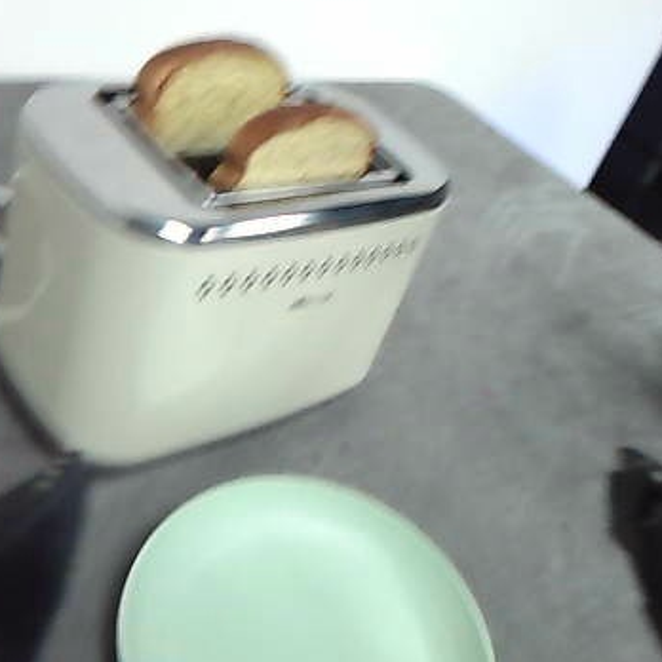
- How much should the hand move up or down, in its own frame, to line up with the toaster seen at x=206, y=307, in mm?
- Move 85 mm down.
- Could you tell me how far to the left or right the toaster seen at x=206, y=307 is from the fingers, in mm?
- 75 mm left, approximately.
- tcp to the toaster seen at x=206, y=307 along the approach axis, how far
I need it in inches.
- It's 11.9 in.
